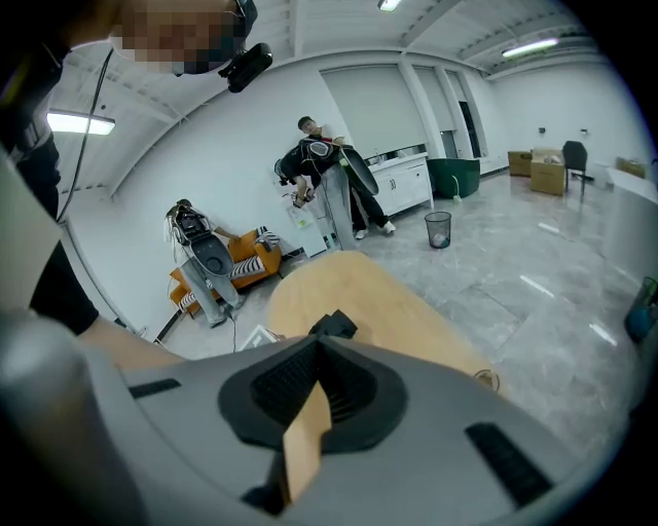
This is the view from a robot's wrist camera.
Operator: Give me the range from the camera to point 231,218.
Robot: 1.92m
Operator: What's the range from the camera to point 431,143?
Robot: 1.93m
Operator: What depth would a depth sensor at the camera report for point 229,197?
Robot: 1.80m
